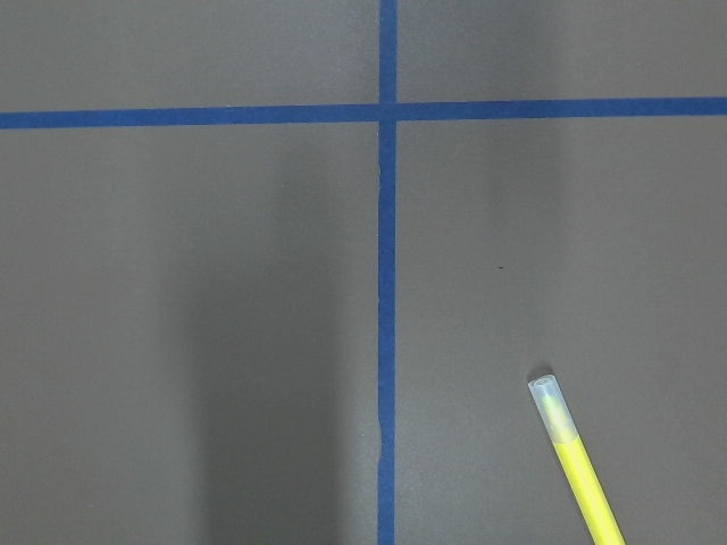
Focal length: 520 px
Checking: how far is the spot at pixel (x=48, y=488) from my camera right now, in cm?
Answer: about 32.9 centimeters
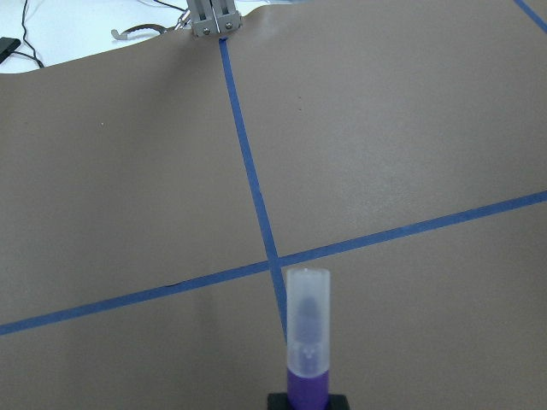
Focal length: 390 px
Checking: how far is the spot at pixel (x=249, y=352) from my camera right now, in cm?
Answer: about 32.4 centimeters
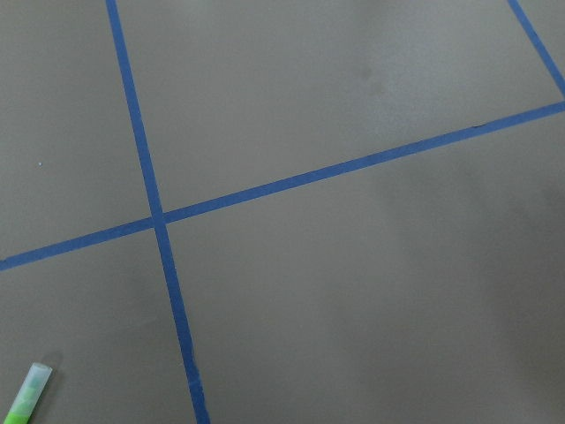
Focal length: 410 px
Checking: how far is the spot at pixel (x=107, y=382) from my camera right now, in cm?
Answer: about 32.5 centimeters
